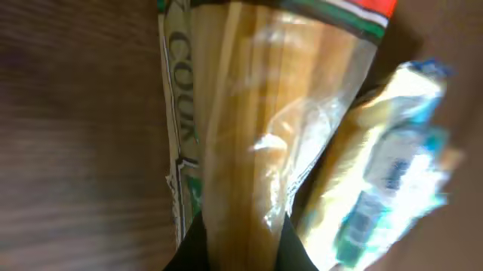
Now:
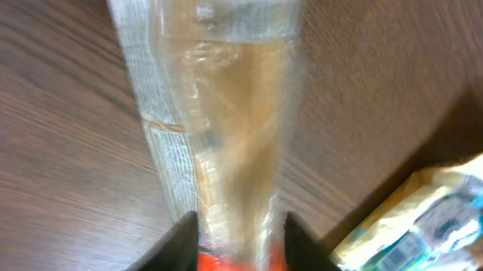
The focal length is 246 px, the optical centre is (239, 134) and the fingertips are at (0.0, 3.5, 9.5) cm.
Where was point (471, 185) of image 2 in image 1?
[402, 108]
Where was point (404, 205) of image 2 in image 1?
[341, 167]
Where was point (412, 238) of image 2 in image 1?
[368, 196]
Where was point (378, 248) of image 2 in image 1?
[339, 223]
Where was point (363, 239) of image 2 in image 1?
[316, 221]
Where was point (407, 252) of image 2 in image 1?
[368, 212]
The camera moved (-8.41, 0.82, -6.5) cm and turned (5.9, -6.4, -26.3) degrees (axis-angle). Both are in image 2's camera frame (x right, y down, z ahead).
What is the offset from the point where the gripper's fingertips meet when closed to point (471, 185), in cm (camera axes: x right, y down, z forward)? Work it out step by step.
Same point in image 1: (402, 108)
Lens distortion: small
Corrected for the turn = (402, 108) rotated by (-5.9, 6.4, 26.3) degrees = (434, 220)
Parallax in x = 434 - 471 = -37 px
Pixels from centre = 434 - 239 = 195 px
Depth = (focal length * move right - pixels from centre * move ahead) / parallax = (246 * (-8.41) - 195 * (-6.5)) / (-37) = (-2068.86 - (-1267.5)) / (-37) = -801.36 / (-37) = 21.7 cm
Right of the camera ~ 20.7 cm
Down from the camera ~ 4.5 cm
From the fingertips = (right, down, depth) - fingertips = (20.7, 4.5, 21.7) - (0.0, 3.5, 9.5) = (20.7, 1.0, 12.2) cm
Would closing now pinch that exact spot? no
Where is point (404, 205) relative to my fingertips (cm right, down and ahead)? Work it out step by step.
Same point in image 1: (341, 167)
Lens distortion: small
Corrected for the turn = (341, 167) rotated by (-5.9, 6.4, 26.3) degrees = (344, 247)
Parallax in x = 344 - 404 = -60 px
Pixels from centre = 344 - 239 = 105 px
Depth = (focal length * move right - pixels from centre * move ahead) / parallax = (246 * (-8.41) - 105 * (-6.5)) / (-60) = (-2068.86 - (-682.5)) / (-60) = -1386.36 / (-60) = 23.1 cm
Right of the camera ~ 15.7 cm
Down from the camera ~ 6.8 cm
From the fingertips = (right, down, depth) - fingertips = (15.7, 6.8, 23.1) - (0.0, 3.5, 9.5) = (15.7, 3.3, 13.6) cm
Would closing now pinch that exact spot? no
